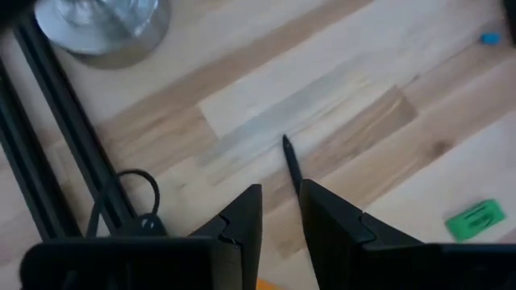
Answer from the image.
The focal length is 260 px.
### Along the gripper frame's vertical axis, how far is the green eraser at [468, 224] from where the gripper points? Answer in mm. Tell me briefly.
Shift 91 millimeters down.

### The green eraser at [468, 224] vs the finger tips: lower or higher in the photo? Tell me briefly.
In the photo, the green eraser at [468, 224] appears lower than the finger tips.

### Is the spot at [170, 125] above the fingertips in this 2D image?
Yes.

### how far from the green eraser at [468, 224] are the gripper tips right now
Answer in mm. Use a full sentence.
Measured from the fingertips, the green eraser at [468, 224] is 226 millimeters away.

